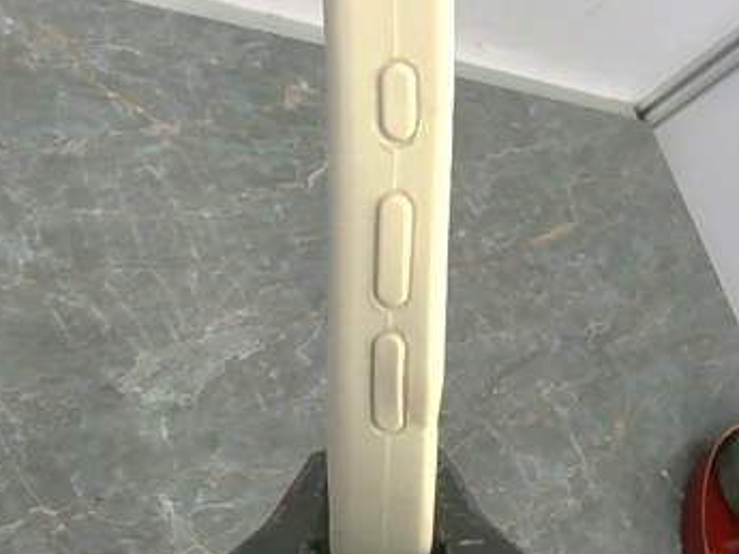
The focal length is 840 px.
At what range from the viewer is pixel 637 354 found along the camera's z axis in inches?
28.59

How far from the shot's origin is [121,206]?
0.487 metres

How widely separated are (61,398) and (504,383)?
1.040 ft

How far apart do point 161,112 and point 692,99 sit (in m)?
0.652

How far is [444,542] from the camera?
0.097 meters

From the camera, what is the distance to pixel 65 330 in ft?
1.412

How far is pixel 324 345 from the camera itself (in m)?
0.525

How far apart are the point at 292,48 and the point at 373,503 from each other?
0.586 m

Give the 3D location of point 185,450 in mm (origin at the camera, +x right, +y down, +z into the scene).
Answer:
(-96, 91, 436)

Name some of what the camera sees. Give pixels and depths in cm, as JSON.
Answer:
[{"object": "phone", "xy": [384, 274], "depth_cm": 8.7}]

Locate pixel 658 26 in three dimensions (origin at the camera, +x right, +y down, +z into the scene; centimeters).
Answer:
(28.8, -24.8, 85.2)

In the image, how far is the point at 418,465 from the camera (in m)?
0.092

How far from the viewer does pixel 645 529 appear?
62.4cm

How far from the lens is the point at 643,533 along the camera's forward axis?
0.620 metres

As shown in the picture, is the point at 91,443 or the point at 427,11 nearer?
the point at 427,11

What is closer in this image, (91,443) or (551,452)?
(91,443)

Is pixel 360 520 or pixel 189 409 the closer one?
pixel 360 520

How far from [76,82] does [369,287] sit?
1.539ft
